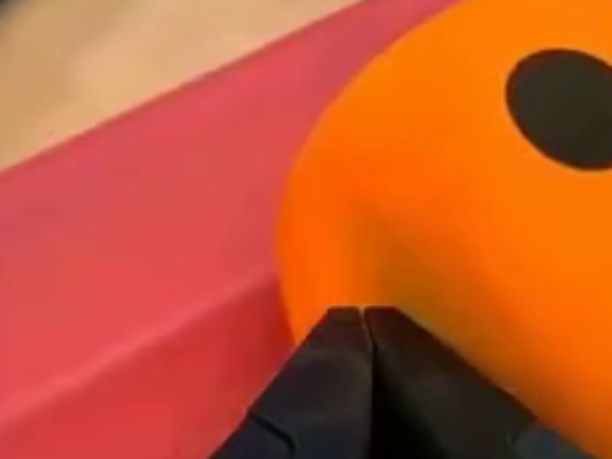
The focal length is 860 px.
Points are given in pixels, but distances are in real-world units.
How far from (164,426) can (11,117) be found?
9.7cm

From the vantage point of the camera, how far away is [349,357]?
8.9cm

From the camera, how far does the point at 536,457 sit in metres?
0.069

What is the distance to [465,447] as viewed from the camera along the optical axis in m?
0.070

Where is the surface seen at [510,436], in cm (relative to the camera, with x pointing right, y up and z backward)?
(1.7, -1.7, -7.2)

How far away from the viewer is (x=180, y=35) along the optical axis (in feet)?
0.799

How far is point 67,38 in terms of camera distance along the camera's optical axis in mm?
242

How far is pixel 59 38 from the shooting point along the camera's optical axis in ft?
0.793

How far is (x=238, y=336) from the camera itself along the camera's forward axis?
0.198 meters

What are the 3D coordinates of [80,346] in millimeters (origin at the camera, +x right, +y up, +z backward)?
(-52, -27, -196)

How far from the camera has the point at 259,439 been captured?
0.071 meters

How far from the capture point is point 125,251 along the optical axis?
0.208 m

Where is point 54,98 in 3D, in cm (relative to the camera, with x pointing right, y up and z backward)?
(-6.9, 3.6, -23.1)

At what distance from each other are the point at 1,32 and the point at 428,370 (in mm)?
198
